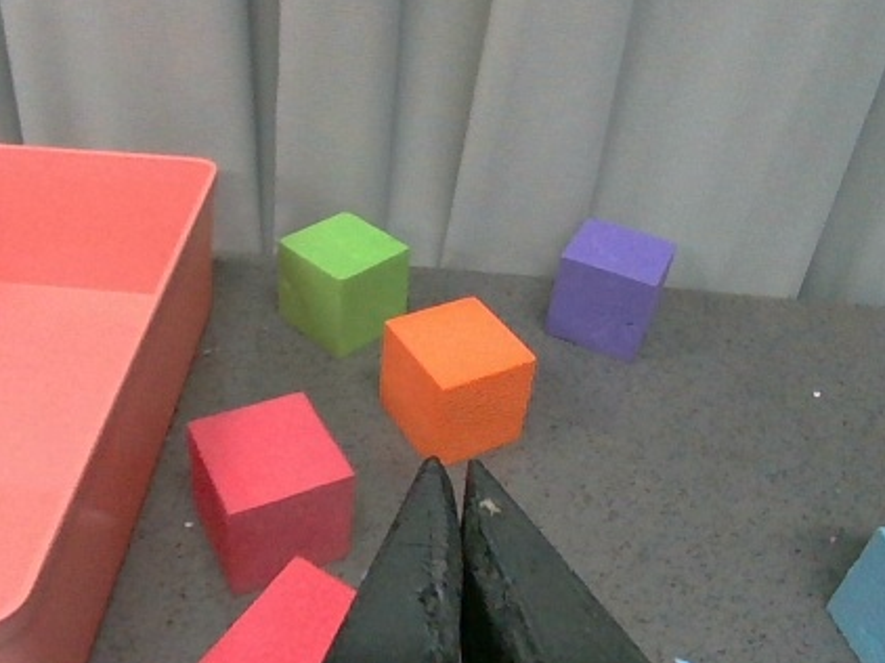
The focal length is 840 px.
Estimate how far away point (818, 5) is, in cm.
48.6
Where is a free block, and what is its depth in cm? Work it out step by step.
Location: (456, 376)
Edges: (437, 307), (480, 452)
Apparent size = sqrt((480 - 437)^2 + (452 - 307)^2) = 151 px
Actual size: about 8.4 cm
Depth = focal length * actual size / apparent size = 840 * 8.4 / 151 = 46.7 cm
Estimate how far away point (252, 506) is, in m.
0.354
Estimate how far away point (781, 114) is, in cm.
52.6
